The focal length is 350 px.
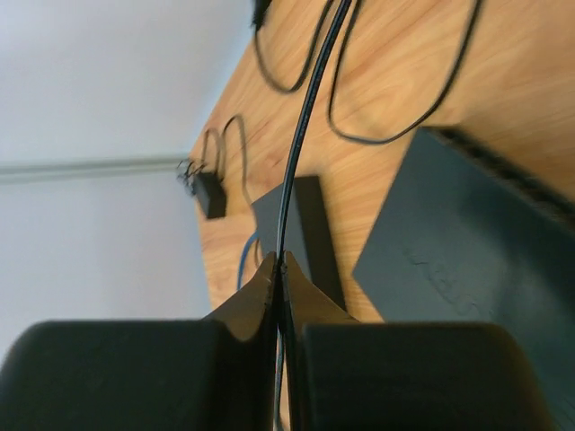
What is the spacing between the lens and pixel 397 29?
0.610 ft

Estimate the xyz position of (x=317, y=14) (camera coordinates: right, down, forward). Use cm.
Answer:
(2.5, -14.5, 25.1)

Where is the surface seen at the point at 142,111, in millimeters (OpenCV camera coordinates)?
(-212, -153, 519)

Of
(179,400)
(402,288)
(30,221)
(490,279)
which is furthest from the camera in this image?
(30,221)

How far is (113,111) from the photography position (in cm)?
50.2

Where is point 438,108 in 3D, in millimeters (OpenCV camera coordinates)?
(76, -52, 169)

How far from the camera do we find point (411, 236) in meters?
0.162

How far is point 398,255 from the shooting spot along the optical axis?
17.2 cm

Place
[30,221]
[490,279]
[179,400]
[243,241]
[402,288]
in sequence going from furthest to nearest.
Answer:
1. [30,221]
2. [243,241]
3. [402,288]
4. [490,279]
5. [179,400]

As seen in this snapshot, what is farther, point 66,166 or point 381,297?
point 66,166

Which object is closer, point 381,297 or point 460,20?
point 460,20

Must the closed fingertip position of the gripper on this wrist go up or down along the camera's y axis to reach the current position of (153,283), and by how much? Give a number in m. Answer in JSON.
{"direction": "down", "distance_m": 0.130}

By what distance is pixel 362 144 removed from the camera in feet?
0.741

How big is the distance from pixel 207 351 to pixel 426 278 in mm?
144

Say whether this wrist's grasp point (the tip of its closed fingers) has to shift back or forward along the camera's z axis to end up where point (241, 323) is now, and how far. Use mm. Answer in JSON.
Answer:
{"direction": "back", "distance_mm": 73}

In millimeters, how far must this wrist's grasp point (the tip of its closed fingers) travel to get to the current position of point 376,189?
98

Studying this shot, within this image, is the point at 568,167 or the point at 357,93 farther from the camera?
the point at 357,93

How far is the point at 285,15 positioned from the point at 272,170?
0.464ft

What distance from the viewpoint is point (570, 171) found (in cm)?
12.3

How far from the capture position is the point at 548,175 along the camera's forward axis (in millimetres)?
129

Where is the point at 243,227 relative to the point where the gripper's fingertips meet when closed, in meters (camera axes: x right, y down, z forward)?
(-0.054, -0.001, 0.329)

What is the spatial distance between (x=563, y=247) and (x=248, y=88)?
35.0 centimetres

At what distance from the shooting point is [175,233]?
784mm

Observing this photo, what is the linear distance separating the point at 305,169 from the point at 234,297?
0.214 m

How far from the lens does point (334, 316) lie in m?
0.082

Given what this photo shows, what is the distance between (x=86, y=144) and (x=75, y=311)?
1.096ft

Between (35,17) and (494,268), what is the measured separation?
0.387 meters
